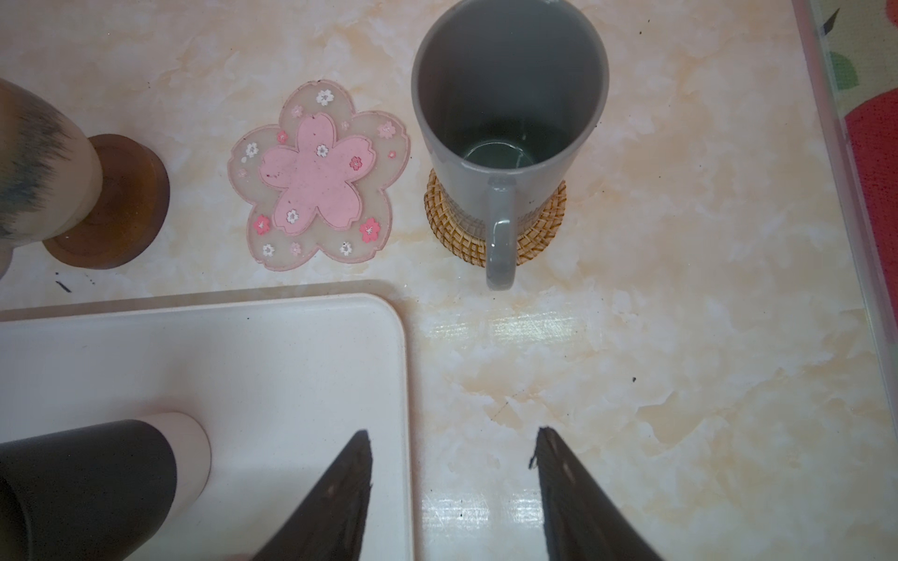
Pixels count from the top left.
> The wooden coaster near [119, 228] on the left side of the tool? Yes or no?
yes
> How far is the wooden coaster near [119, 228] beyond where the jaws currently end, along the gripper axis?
7.3 inches
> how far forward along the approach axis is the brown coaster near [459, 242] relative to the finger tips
6.2 inches
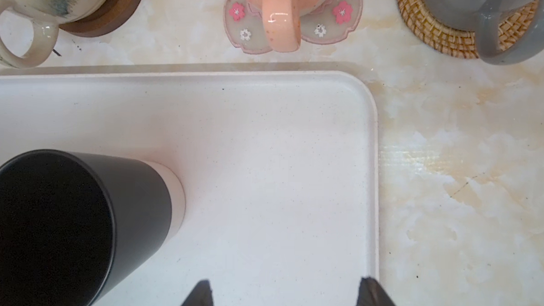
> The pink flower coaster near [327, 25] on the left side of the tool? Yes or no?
no
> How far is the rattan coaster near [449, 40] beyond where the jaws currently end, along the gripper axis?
7.0 inches
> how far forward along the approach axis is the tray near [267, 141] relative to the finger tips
6.2 inches
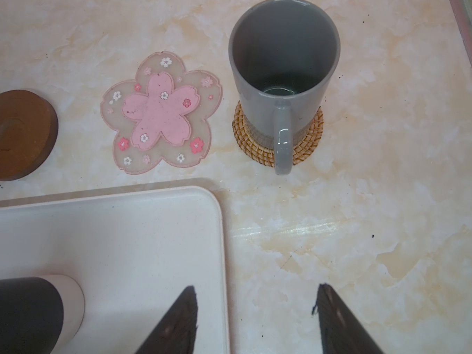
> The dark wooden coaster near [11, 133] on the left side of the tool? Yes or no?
yes
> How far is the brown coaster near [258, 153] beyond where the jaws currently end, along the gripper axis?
7.3 inches
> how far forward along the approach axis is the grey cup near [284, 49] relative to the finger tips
7.0 inches
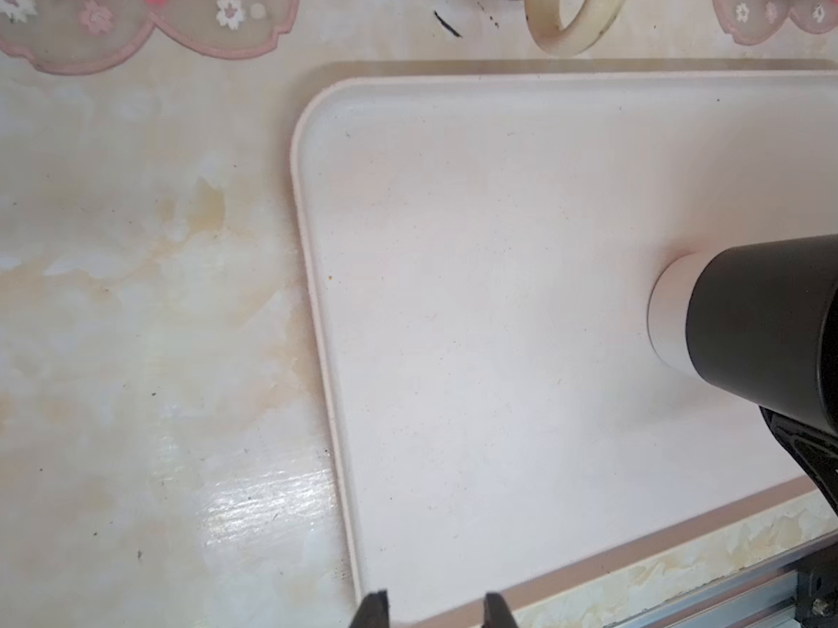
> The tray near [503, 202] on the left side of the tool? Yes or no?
no
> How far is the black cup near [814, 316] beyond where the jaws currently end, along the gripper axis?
4.7 inches
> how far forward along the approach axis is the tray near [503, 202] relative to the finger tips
7.5 inches
